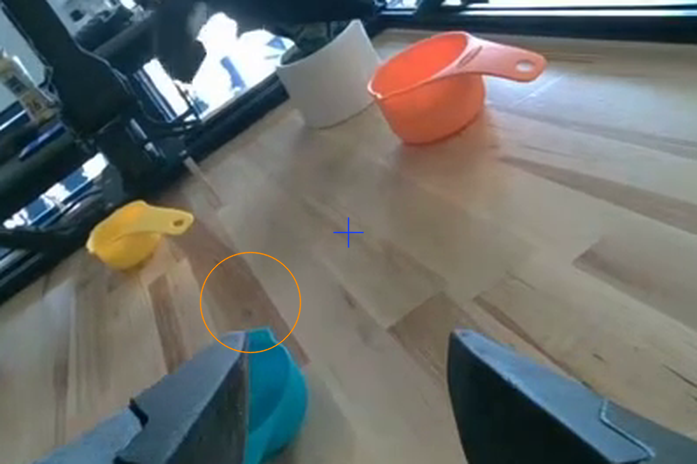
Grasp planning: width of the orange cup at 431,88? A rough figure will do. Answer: I'd put it at 99 millimetres.
